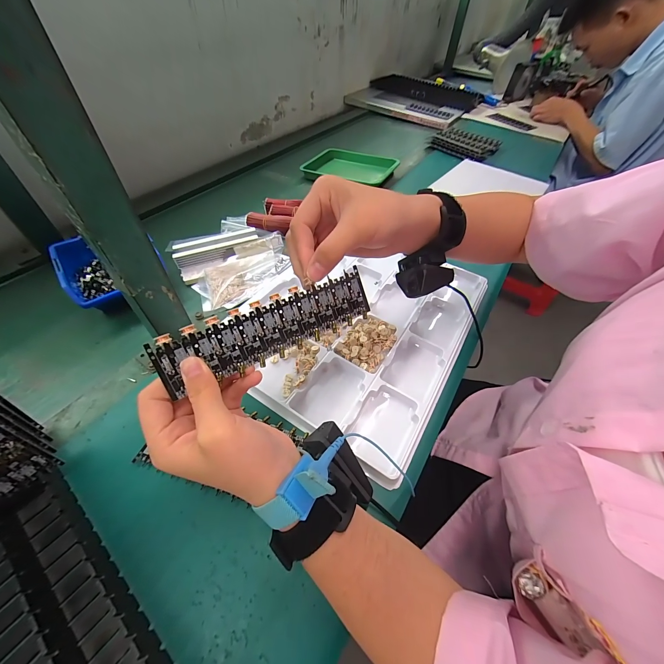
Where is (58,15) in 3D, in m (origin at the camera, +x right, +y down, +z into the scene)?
(-0.429, -0.497, 0.441)

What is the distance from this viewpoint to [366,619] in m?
0.183

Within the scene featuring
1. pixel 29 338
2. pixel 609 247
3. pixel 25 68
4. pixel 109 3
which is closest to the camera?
pixel 25 68

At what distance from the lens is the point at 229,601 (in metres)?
0.217

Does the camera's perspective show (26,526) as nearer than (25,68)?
No

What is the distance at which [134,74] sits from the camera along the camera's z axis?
0.571 m

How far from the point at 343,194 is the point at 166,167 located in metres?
0.663

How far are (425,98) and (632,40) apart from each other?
582 millimetres

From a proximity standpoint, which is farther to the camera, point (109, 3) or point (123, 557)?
point (109, 3)

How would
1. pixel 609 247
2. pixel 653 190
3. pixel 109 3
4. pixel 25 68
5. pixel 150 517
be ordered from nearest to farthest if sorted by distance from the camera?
pixel 25 68 < pixel 653 190 < pixel 609 247 < pixel 150 517 < pixel 109 3

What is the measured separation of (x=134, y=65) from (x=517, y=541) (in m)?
0.975

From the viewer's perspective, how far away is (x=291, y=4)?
76.7 cm

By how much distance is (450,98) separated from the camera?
1.046 metres

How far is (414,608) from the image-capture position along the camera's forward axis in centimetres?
18.5

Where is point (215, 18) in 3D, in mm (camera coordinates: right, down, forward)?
(-270, -729, 653)

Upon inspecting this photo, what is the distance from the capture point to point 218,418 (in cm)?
16.4

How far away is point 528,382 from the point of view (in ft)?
1.470

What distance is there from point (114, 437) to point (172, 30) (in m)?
0.821

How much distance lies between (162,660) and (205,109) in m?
0.978

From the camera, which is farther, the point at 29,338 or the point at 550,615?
the point at 29,338

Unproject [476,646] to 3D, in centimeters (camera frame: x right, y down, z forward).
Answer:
(9.0, 19.6, 17.5)

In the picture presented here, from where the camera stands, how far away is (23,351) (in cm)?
37.2

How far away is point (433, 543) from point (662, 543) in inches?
12.75
